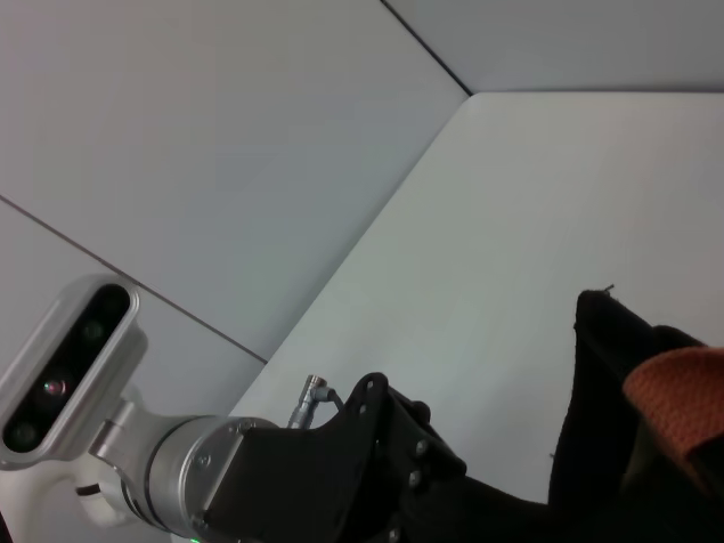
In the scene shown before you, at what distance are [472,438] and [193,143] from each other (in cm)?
43.0

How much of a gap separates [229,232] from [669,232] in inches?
18.35

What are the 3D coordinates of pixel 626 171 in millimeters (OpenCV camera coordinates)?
(206, -78, 539)

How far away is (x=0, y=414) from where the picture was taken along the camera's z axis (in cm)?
28.0

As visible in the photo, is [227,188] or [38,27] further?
[227,188]

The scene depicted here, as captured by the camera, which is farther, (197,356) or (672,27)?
(197,356)

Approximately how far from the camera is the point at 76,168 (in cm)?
69.3

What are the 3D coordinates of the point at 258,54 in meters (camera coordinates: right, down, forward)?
(-0.109, -0.229, 0.733)

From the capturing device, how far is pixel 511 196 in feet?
2.083

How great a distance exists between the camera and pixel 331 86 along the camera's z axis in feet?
2.535

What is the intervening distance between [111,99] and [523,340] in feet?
1.517

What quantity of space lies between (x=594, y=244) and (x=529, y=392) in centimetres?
12.5

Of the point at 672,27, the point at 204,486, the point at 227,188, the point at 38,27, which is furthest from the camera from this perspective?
the point at 227,188

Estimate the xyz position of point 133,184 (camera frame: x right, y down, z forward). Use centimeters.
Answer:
(-23.5, -9.0, 71.8)

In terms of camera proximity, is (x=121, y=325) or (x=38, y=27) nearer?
(x=121, y=325)

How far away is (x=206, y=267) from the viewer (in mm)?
771

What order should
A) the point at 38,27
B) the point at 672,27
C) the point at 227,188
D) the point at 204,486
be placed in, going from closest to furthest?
the point at 204,486
the point at 672,27
the point at 38,27
the point at 227,188

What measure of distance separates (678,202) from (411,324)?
25.4 centimetres

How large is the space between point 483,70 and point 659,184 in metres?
0.309

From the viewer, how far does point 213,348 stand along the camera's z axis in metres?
0.803

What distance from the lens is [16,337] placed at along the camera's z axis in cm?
71.2

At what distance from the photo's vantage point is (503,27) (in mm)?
656

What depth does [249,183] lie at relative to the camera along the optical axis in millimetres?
765
